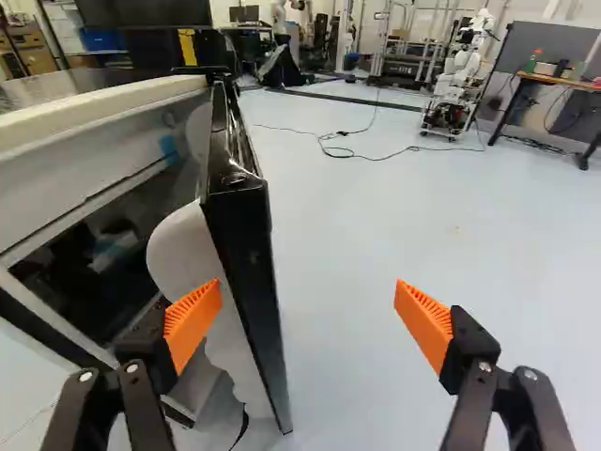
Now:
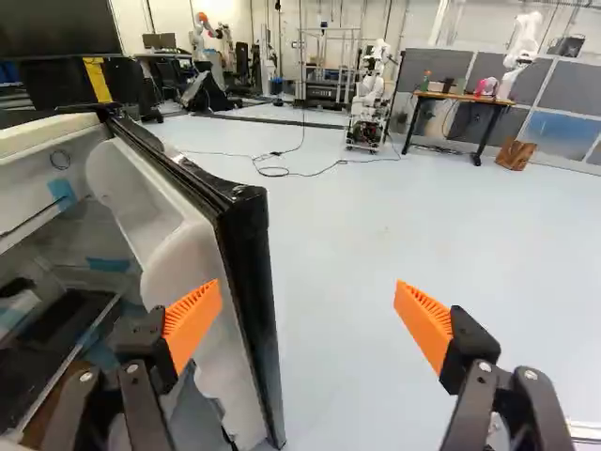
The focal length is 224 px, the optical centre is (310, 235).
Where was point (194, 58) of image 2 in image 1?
[274, 31]
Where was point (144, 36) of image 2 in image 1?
[230, 8]
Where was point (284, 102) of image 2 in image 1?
[357, 79]
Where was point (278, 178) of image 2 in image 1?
[342, 159]
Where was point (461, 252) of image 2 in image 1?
[546, 268]
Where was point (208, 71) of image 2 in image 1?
[286, 45]
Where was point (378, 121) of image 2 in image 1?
[466, 104]
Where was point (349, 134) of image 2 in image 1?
[427, 118]
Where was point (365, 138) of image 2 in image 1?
[446, 123]
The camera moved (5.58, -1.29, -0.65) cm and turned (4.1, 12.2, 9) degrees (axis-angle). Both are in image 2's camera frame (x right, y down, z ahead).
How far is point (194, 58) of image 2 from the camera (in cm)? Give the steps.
In image 1: (274, 31)
Lens distortion: small
Corrected for the turn = (274, 31) rotated by (-4.1, -12.2, -9) degrees = (195, 57)
Parallax in x = 195 − 194 = 1 px, too small to triangulate
Depth by eye ≈ 461.3 cm
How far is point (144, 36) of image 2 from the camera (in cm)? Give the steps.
In image 1: (230, 8)
Lens distortion: too large to triangulate
Depth by eye ≈ 496.1 cm
